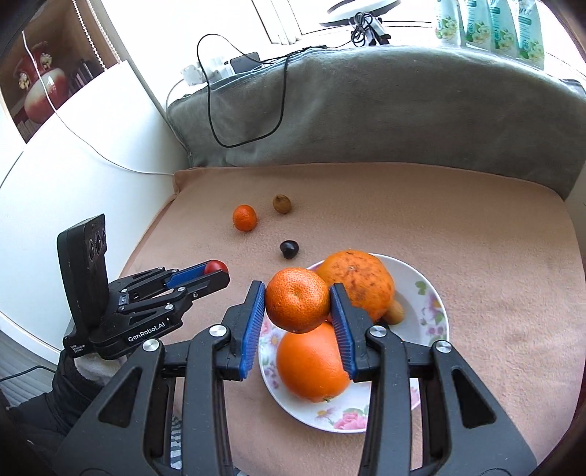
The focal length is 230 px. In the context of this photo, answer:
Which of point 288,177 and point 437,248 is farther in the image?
point 288,177

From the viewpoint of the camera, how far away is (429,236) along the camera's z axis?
0.241 m

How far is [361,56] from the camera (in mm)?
206

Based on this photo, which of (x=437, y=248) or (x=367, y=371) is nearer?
(x=367, y=371)

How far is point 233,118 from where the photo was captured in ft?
1.157

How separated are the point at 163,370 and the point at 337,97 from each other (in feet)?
1.025

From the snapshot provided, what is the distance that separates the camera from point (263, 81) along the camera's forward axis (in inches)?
11.17

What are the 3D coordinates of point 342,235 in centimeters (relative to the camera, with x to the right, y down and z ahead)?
(6.3, 0.6, 29.0)

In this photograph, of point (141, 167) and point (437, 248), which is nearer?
point (437, 248)

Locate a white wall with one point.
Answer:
(73, 157)

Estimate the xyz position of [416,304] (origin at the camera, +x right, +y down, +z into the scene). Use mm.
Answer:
(116, 70, 185)

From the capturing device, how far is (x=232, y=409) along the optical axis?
186 millimetres

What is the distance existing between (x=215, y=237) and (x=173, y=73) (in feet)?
1.489

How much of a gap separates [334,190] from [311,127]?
0.103 m

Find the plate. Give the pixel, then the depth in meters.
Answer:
(433, 295), 0.174 meters

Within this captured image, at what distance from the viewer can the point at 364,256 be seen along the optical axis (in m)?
0.191

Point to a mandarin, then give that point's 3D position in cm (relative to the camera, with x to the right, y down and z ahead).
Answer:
(297, 300), at (0.2, 3.4, 10.9)

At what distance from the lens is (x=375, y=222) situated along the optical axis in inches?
11.15

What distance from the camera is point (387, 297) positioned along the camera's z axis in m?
0.168

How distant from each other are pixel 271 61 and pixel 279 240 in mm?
351
